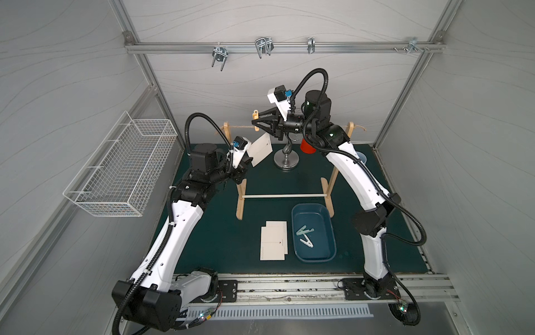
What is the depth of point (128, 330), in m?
0.69
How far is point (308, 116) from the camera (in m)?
0.55
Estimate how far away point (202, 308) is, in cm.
71.4
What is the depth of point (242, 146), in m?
0.58
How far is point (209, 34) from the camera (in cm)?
80.7
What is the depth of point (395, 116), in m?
1.09
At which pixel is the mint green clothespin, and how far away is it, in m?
(300, 232), 0.879 m
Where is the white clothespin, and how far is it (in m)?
(308, 242), 0.856 m
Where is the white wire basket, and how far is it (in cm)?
(124, 179), 69.0 cm
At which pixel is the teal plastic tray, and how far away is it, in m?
(316, 216), 0.941 m
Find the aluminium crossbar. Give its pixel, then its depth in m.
(414, 46), 0.786 m
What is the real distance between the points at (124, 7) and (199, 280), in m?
0.97
